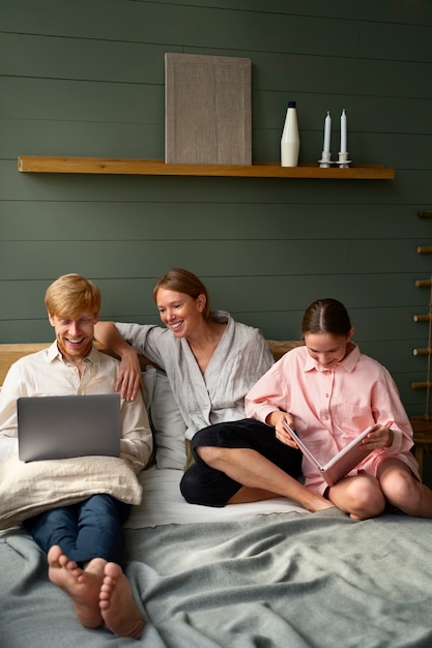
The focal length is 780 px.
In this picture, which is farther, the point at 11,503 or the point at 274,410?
the point at 274,410

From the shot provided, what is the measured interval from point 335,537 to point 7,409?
1.18 m

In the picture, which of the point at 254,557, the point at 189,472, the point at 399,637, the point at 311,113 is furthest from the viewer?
the point at 311,113

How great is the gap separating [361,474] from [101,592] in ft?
3.62

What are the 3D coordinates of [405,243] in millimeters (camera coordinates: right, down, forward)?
(862, -365, 3551)

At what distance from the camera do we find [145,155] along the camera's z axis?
3.18 metres

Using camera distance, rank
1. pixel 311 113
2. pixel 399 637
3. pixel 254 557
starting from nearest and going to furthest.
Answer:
pixel 399 637
pixel 254 557
pixel 311 113

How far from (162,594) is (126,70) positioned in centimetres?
205

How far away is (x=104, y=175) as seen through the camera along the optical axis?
3.16m

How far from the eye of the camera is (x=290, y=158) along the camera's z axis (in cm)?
324

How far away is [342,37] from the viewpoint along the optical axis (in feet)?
11.0

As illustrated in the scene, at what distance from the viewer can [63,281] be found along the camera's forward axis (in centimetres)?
269

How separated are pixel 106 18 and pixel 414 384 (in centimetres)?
206

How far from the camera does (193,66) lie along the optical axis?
3162 mm

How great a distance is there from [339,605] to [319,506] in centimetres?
65

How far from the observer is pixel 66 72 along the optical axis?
3.06 m

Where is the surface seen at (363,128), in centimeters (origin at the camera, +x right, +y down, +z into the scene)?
(65, -86, 343)

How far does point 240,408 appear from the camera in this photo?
9.71 feet

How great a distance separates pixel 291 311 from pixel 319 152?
2.29 ft

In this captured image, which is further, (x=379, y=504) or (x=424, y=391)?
(x=424, y=391)

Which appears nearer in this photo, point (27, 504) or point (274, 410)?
point (27, 504)

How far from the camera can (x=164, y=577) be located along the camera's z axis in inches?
81.1

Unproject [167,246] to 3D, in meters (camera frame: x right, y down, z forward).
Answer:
(-0.20, -0.32, 3.27)
